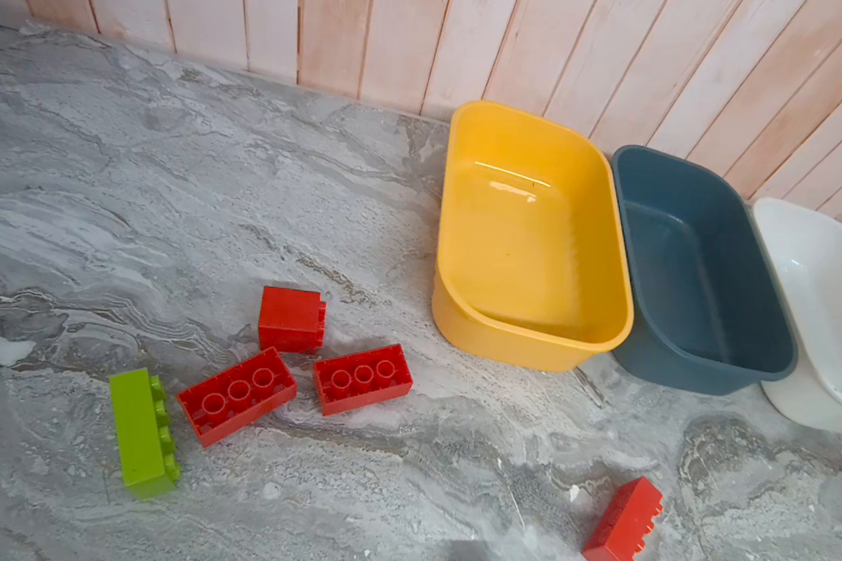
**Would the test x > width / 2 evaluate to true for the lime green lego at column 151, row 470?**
no

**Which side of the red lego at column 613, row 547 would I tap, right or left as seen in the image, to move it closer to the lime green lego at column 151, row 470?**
right

